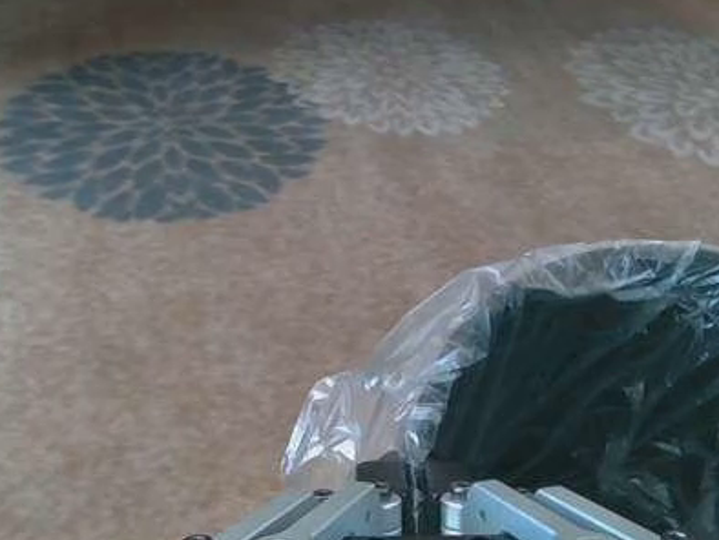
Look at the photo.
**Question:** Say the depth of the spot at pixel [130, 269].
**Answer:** 68.7 cm

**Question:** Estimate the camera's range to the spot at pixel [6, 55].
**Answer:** 95.4 cm

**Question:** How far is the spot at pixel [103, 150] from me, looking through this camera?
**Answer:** 82.4 cm

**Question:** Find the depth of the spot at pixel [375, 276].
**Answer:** 71.7 cm

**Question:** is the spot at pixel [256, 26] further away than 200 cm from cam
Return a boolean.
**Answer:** false

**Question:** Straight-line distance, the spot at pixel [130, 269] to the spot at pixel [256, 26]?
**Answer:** 55.5 cm

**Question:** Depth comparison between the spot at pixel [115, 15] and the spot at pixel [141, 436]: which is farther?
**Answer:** the spot at pixel [115, 15]

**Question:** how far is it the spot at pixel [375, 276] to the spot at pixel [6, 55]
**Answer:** 60.0 cm

